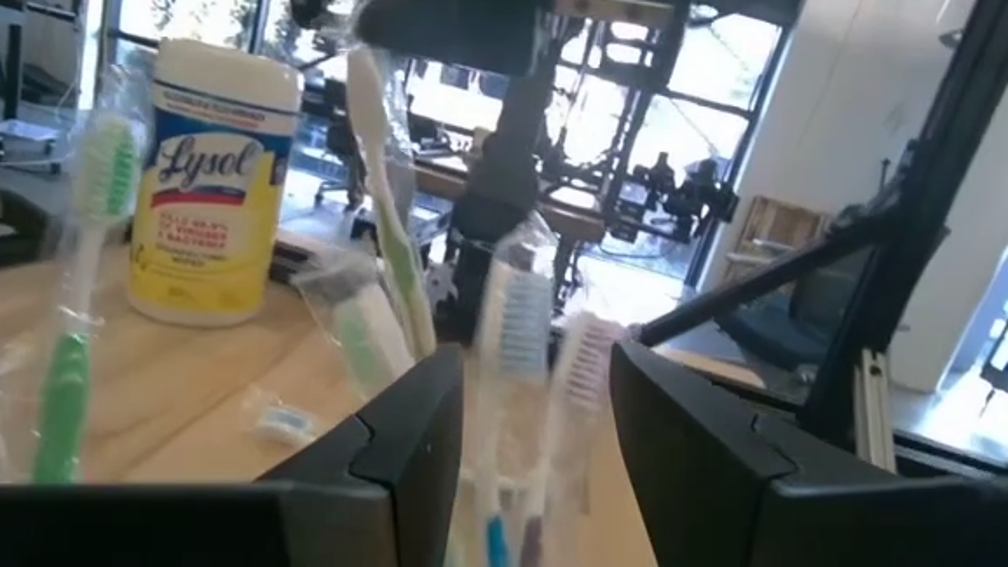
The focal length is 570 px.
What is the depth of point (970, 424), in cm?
333.7
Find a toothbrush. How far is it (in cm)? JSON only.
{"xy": [110, 157], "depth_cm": 15.5}
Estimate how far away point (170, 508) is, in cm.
3.5
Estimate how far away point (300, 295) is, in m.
0.567
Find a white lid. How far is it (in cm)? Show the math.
Pixel: (227, 72)
Endpoints: (224, 96), (236, 50)
Size in pixels = sqrt((236 - 224)^2 + (96 - 50)^2) = 48 px
Actual size ≈ 3.4 cm
Distance from the camera = focal length * actual size / size in pixels = 570 * 3.4 / 48 = 40.4 cm
